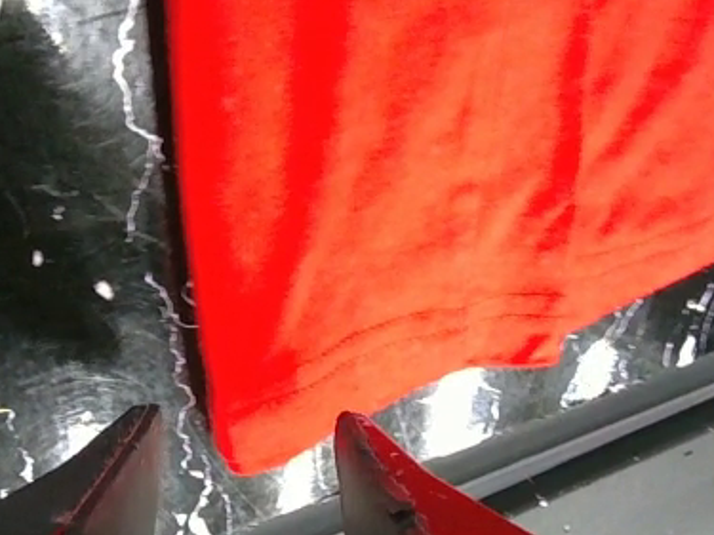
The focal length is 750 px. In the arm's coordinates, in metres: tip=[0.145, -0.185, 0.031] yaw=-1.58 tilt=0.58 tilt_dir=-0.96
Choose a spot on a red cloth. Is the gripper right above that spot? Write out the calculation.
Red cloth: at (486, 101)
Going straight down, the gripper lands at: (209, 381)
Error right in the image ≈ 0.071 m
Error up in the image ≈ 0.053 m
Image right, in the arm's axes = (cos(yaw), sin(yaw)) = (cos(-1.58), sin(-1.58)) = (-0.009, -1.000)
Image up, in the arm's axes = (-sin(yaw), cos(yaw)) = (1.000, -0.009)
Move = error right × image right + error up × image up = 0.071 × (-0.009, -1.000) + 0.053 × (1.000, -0.009) = (0.052, -0.071) m
Target = tip + move = (0.145, -0.185) + (0.052, -0.071) = (0.197, -0.256) m
Length of the move = √(0.052² + (-0.071)²) = 0.088 m
Lined up (within 0.02 m)? 0.088 ≥ 0.02, so no
